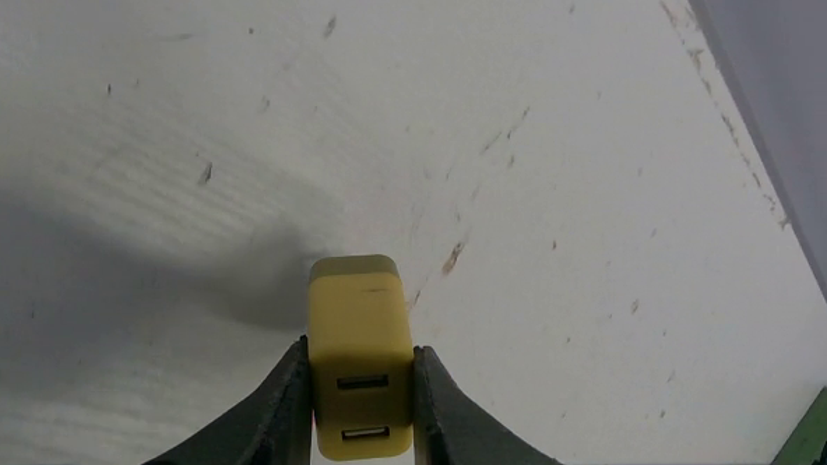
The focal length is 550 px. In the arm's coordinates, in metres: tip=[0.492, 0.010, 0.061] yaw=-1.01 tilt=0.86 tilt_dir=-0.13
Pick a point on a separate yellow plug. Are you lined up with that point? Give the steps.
Separate yellow plug: at (359, 334)
Going straight down, the gripper lands at: (291, 309)
Error right in the image ≈ -0.009 m, ignoring height (the point only appears right of the landing spot because of the viewpoint)
Error up in the image ≈ 0.009 m, ignoring height (the point only appears below the landing spot because of the viewpoint)
Image right, in the arm's axes = (cos(yaw), sin(yaw)) = (cos(-1.01), sin(-1.01)) = (0.532, -0.847)
Image up, in the arm's axes = (-sin(yaw), cos(yaw)) = (0.847, 0.532)
Move = error right × image right + error up × image up = -0.009 × (0.532, -0.847) + 0.009 × (0.847, 0.532) = (0.003, 0.012) m
Goal = tip + move = (0.492, 0.010) + (0.003, 0.012) = (0.495, 0.022) m
Distance to move = √(0.003² + 0.012²) = 0.012 m
Lined up (within 0.02 m)? 0.012 < 0.02, so yes
